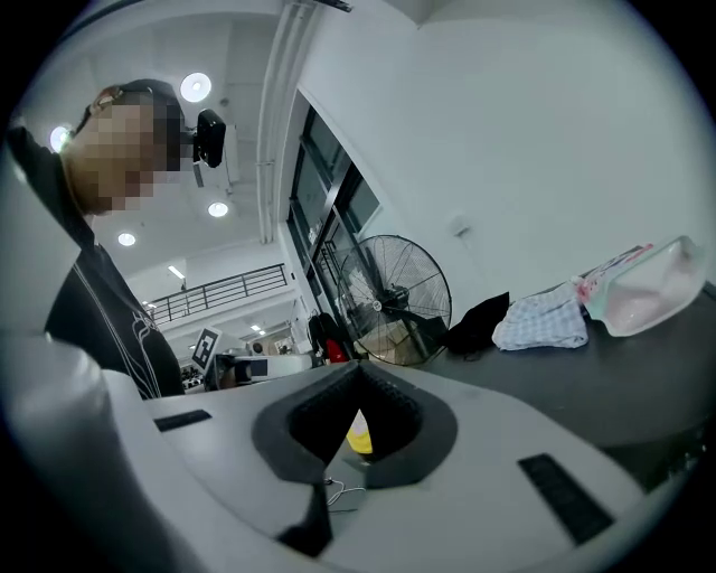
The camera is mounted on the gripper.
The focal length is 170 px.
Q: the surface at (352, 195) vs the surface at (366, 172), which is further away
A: surface at (352, 195)
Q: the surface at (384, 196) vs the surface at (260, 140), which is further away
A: surface at (260, 140)
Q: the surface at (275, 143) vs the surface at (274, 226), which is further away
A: surface at (274, 226)
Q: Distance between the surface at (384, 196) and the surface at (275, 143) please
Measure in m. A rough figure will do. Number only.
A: 3.6
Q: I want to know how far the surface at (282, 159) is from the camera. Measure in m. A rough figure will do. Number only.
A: 3.1
